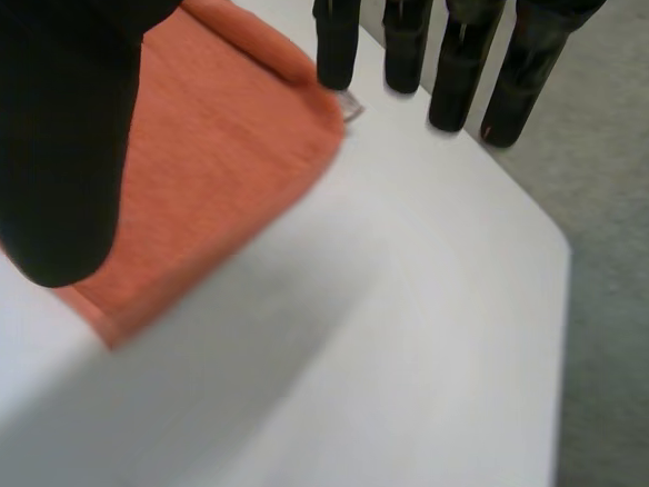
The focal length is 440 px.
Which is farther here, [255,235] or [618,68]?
[618,68]

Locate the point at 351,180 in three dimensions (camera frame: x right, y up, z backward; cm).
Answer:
(2.9, 6.8, -47.0)

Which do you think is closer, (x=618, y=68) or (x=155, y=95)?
(x=155, y=95)

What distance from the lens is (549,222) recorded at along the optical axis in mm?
676

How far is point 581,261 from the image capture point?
0.71 m

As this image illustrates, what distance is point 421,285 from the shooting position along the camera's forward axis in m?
0.44

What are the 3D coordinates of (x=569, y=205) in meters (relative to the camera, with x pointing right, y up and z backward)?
(0.381, 0.060, -0.678)

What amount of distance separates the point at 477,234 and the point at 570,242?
266 mm

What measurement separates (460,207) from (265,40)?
306mm

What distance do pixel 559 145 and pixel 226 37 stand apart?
0.50 meters

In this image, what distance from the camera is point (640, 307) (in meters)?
0.71

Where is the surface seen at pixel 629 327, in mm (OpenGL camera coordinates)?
(510, -140, -732)

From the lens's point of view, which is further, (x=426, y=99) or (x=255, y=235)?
(x=426, y=99)

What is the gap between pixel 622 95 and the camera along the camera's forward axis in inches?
22.80

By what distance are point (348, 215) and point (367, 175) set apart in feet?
0.25

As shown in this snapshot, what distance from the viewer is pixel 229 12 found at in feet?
1.43

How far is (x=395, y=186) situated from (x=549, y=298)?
0.25 meters

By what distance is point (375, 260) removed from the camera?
0.42 meters

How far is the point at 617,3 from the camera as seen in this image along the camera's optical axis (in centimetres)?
53.7

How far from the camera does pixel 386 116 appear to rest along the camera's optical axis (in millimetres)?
584

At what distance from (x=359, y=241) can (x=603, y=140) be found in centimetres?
43.3
